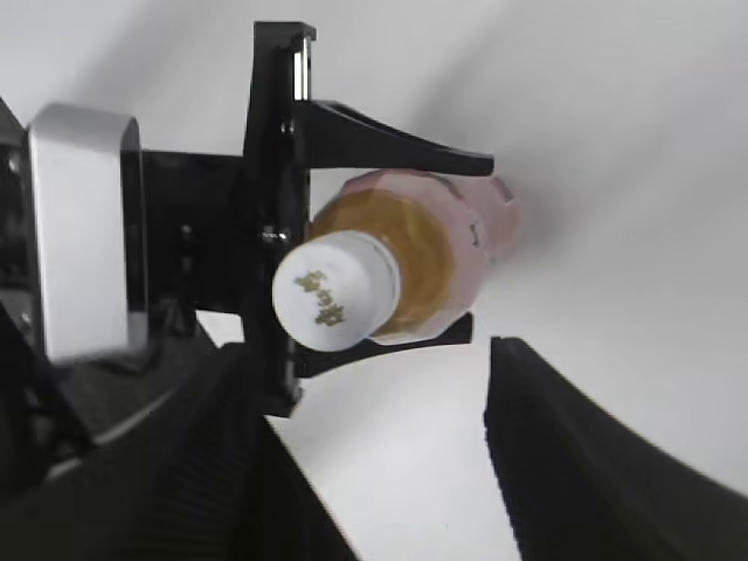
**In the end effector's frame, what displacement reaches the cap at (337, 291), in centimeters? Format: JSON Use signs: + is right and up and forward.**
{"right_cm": -0.8, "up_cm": 0.9, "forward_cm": 2.3}

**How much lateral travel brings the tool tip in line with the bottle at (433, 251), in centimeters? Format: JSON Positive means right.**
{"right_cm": 1.9}

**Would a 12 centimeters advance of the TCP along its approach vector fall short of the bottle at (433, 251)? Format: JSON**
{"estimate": false}

